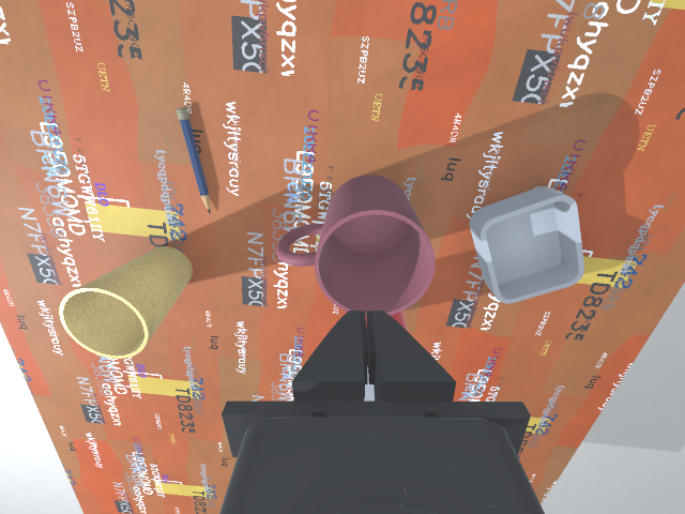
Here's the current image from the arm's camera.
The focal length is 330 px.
Pixel (283, 312) or the pencil at pixel (194, 154), which one's closer?
A. the pencil at pixel (194, 154)
B. pixel (283, 312)
-> A
Which has more distance from the camera: the mug at pixel (367, 248) or the cup at pixel (135, 287)?
A. the mug
B. the cup
-> A
I want to know how far the tray at pixel (529, 244) is from the camera.
A. 45 in
B. 7 in
C. 13 in
D. 24 in
-> C
how far the pencil at pixel (194, 154) from the cup at pixel (135, 287)
A. 9 in
B. 5 in
C. 17 in
-> B
